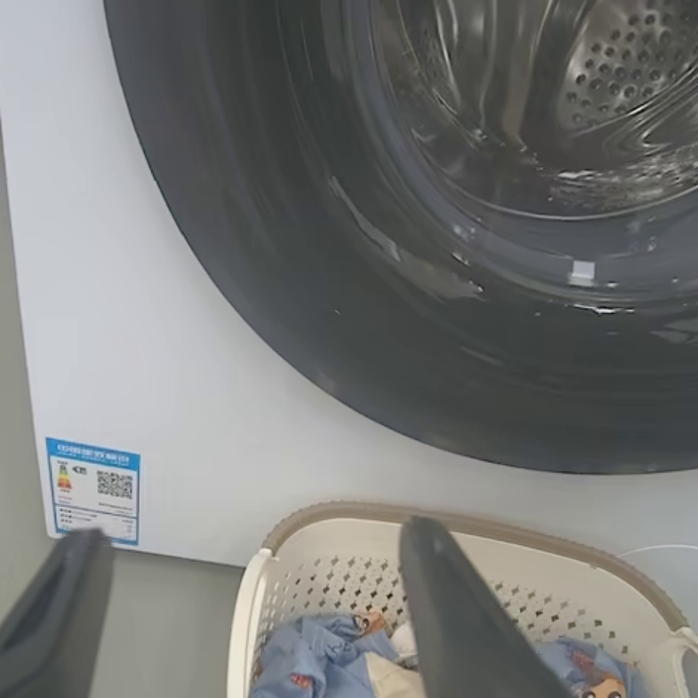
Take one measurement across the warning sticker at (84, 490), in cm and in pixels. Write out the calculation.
Actual span ≈ 6.3 cm
Endpoints: (50, 485), (137, 499)
Apparent span = √((137 - 50)² + (499 - 485)²) = 88 px
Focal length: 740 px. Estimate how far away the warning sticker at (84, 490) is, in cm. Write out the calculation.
Distance from the camera = focal length × actual span / apparent span = 740 × 6.3 / 88 = 53.0 cm
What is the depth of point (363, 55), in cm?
33.1
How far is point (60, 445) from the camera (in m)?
0.50
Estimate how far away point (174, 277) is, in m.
0.40
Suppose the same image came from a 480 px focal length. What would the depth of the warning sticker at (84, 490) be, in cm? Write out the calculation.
Distance from the camera = focal length × actual span / apparent span = 480 × 6.3 / 88 = 34.4 cm
